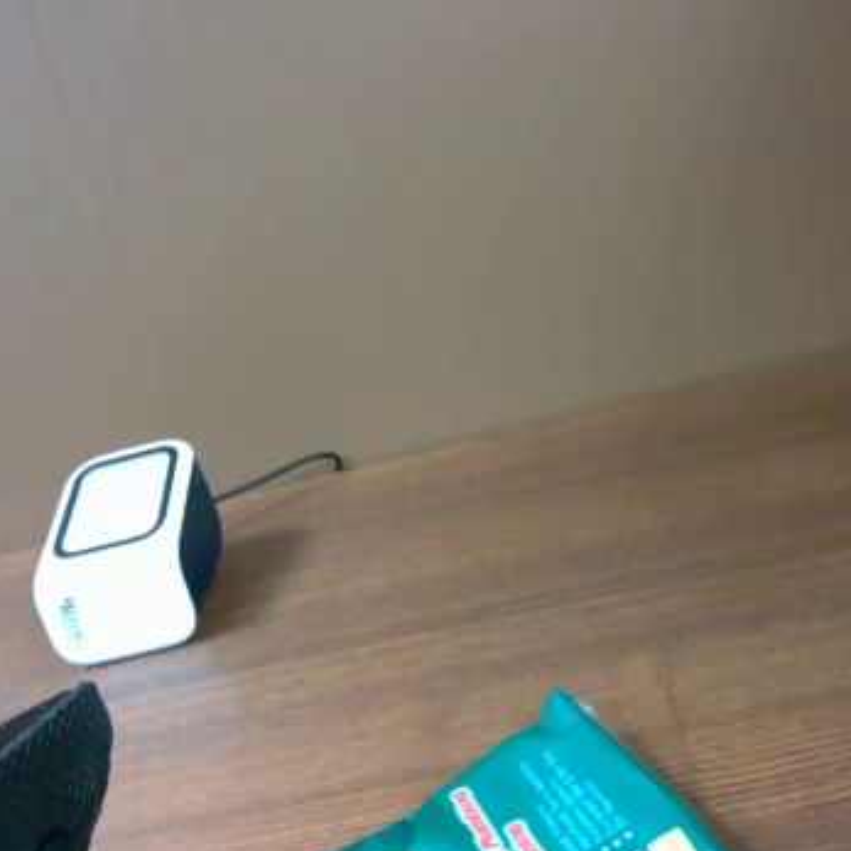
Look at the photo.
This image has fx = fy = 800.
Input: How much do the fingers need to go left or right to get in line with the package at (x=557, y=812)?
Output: 0.021 metres right.
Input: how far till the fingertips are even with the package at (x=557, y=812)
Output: 0.120 metres.
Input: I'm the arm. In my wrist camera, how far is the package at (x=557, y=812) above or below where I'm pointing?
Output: 0.156 metres down.
